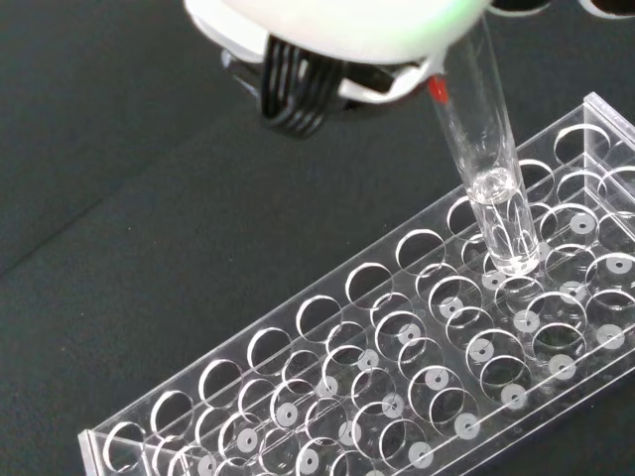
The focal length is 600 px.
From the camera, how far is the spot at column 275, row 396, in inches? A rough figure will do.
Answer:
Looks like 12 inches.
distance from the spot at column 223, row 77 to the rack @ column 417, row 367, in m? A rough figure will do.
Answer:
My estimate is 0.25 metres.
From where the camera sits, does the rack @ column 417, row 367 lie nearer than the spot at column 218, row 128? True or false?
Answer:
True
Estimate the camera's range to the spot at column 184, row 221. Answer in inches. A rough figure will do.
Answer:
About 15 inches.
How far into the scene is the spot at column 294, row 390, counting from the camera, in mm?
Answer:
That's 300 millimetres.
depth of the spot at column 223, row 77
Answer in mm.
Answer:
Its depth is about 426 millimetres.
